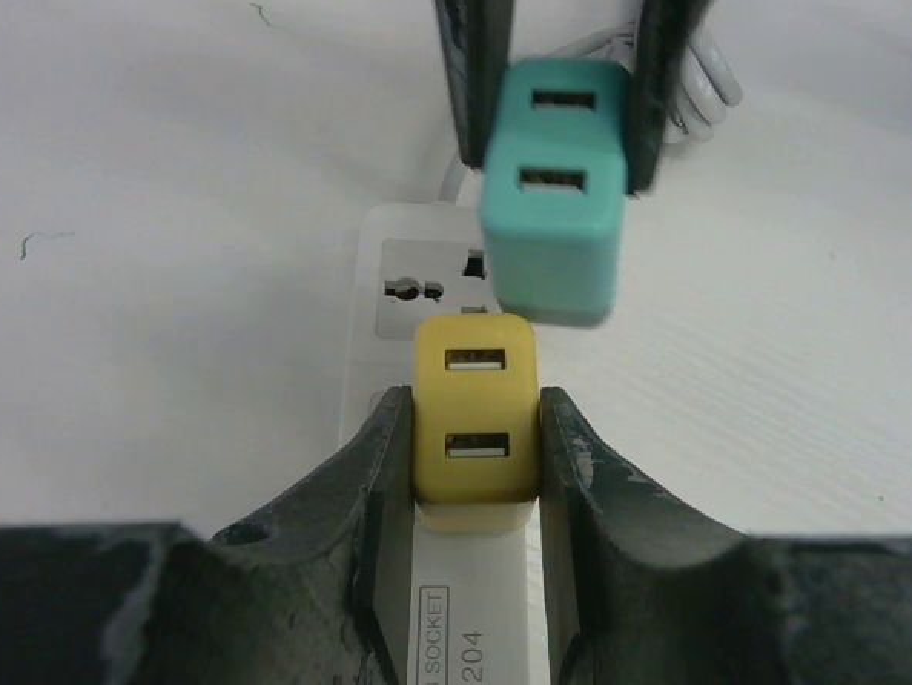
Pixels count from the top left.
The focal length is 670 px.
**Which of the yellow plug near (476,430) or the white power strip near (422,278) would a ball rolled straight from the camera at constant speed hit first, if aimed at each in turn?
(a) the yellow plug (b) the white power strip**
(a) the yellow plug

**Which would a tape measure from the camera show a smaller reading for, the yellow plug near (476,430) or the white power strip near (422,278)?
(a) the yellow plug (b) the white power strip**
(a) the yellow plug

**Which side of the photo, bottom or top, should a crop start from so that the white power strip near (422,278) disappears before the yellow plug near (476,430)?
(a) bottom (b) top**
(b) top

